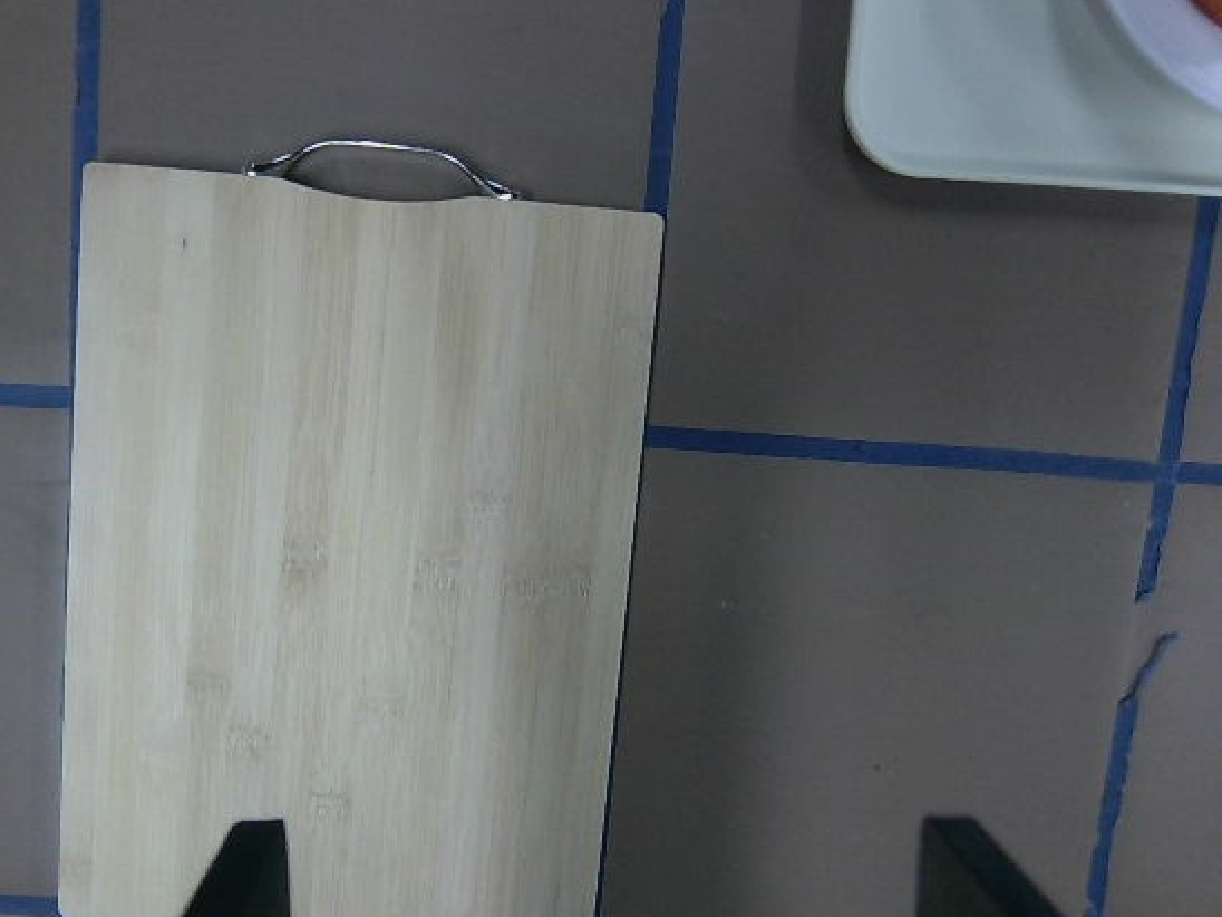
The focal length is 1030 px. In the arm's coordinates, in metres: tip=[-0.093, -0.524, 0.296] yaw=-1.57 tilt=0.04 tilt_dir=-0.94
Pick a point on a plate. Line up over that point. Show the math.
Plate: pixel (1160, 18)
Spot straight below the gripper: (527, 547)
Error right in the image ≈ 0.270 m
Error up in the image ≈ 0.217 m
Image right, in the arm's axes = (cos(yaw), sin(yaw)) = (cos(-1.57), sin(-1.57)) = (0.001, -1.000)
Image up, in the arm's axes = (-sin(yaw), cos(yaw)) = (1.000, 0.001)
Move = error right × image right + error up × image up = 0.270 × (0.001, -1.000) + 0.217 × (1.000, 0.001) = (0.217, -0.270) m
Target = tip + move = (-0.093, -0.524) + (0.217, -0.270) = (0.124, -0.794) m
Distance to move = √(0.217² + (-0.270)²) = 0.346 m
Lined up before moving (within 0.02 m)? 0.346 ≥ 0.02, so no
